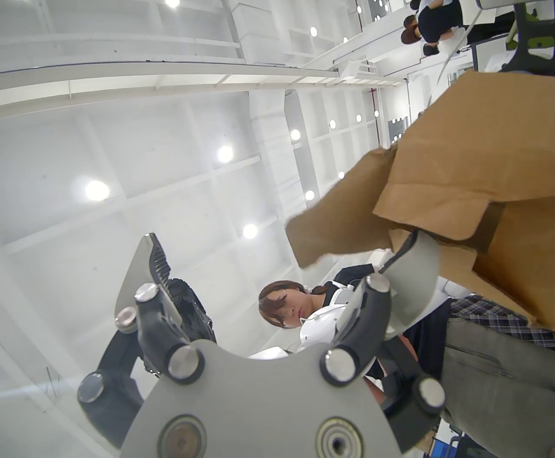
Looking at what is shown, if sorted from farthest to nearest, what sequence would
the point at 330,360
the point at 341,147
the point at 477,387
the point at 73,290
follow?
the point at 341,147 > the point at 73,290 > the point at 477,387 > the point at 330,360

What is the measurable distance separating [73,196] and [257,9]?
13.644ft

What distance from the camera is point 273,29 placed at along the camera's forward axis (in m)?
3.566

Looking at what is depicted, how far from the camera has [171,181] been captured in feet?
10.327

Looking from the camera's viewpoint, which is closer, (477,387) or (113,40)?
(477,387)

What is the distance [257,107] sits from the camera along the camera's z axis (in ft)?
12.198

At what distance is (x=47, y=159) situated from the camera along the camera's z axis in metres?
2.326

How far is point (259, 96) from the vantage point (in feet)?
12.178

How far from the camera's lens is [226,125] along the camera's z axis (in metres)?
3.632

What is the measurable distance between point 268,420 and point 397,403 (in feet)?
0.151

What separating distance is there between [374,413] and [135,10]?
14.387 feet

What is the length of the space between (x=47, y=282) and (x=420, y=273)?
3962 millimetres

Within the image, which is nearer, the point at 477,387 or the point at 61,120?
the point at 477,387

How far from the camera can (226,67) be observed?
2970 mm

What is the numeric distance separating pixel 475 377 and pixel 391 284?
1.939ft

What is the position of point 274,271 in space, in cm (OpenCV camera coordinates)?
(7.9, 107.2, 443.9)

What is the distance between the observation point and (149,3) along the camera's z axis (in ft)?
8.754

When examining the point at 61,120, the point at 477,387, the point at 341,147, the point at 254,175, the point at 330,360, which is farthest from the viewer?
the point at 341,147

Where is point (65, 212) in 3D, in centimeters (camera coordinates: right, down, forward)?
(-259.7, -11.6, 249.4)

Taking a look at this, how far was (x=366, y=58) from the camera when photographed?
3708 mm

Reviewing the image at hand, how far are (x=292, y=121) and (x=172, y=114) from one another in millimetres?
2386

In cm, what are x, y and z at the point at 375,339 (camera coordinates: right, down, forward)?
(3.4, 3.8, 6.4)
